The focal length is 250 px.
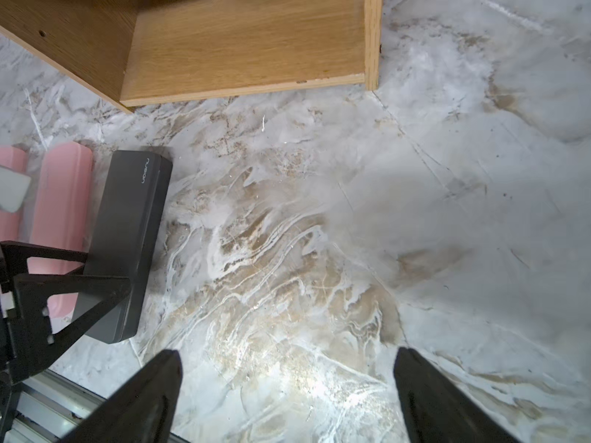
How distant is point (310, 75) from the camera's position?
0.787 feet

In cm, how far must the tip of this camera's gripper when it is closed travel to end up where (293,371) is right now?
14.6

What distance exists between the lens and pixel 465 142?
21.2 cm

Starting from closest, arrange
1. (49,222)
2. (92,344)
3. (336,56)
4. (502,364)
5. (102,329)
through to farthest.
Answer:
1. (502,364)
2. (336,56)
3. (102,329)
4. (92,344)
5. (49,222)

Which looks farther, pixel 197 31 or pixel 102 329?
pixel 197 31

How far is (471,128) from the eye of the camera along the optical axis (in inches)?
8.37

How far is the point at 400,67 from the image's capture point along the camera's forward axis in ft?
0.780

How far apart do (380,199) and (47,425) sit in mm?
449

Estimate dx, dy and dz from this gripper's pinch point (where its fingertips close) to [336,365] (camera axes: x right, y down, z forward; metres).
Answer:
(0.036, 0.064, 0.117)

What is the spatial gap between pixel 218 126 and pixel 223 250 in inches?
5.32

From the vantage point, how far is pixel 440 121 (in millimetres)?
220

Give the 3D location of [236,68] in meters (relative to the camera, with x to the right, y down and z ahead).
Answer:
(-0.064, -0.154, 0.267)

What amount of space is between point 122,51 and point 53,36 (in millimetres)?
78

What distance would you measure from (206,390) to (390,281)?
7.86 inches

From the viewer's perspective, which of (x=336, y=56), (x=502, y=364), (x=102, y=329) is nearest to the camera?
(x=502, y=364)

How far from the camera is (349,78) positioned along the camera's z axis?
0.232 metres

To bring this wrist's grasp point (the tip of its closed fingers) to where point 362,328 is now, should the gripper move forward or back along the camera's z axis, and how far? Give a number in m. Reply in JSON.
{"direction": "forward", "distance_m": 0.116}

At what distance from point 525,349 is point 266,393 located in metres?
0.204

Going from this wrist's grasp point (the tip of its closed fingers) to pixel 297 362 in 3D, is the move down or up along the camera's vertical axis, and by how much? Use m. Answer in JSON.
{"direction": "down", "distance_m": 0.067}

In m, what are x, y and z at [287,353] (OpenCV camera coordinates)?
(-0.007, 0.111, 0.225)

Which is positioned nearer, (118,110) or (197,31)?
(197,31)

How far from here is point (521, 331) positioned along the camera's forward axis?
0.183 metres

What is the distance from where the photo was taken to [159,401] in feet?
0.278

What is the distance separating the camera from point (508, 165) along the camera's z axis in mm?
201

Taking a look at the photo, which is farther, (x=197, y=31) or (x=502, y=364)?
(x=197, y=31)

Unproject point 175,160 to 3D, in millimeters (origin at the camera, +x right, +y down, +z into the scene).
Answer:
(-146, -69, 298)

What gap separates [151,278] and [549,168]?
379mm
